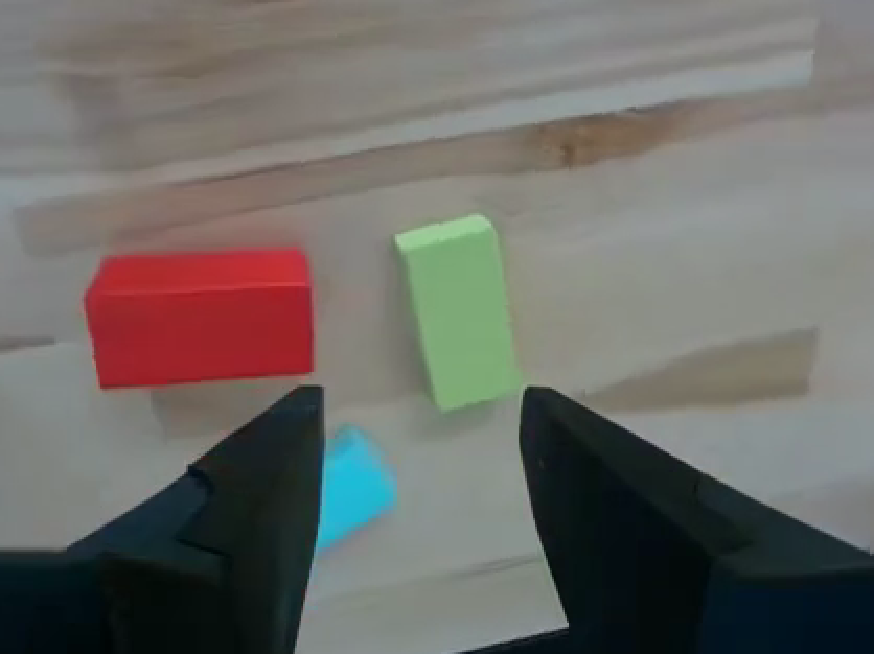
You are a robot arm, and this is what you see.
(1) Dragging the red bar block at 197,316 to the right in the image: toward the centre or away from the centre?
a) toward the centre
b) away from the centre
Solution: a
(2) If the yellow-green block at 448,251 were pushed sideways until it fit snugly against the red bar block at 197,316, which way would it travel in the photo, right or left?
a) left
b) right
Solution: a
